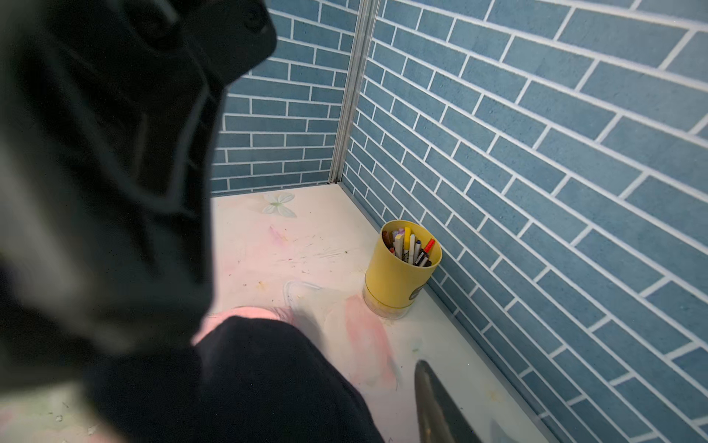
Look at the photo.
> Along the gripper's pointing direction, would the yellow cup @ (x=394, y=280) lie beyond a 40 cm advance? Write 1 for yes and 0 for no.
0
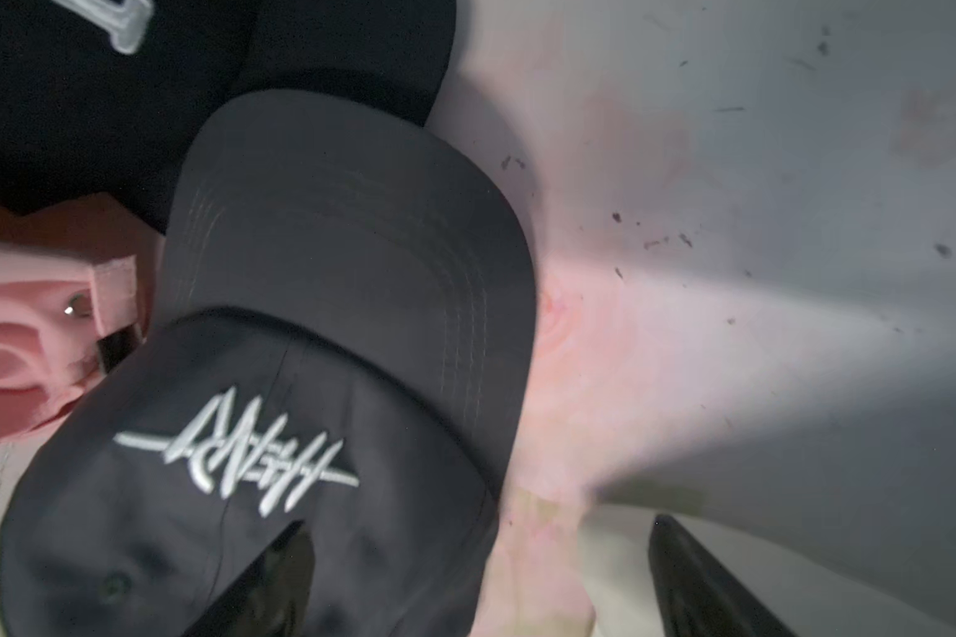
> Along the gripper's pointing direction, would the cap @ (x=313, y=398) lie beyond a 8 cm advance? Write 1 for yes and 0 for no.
0
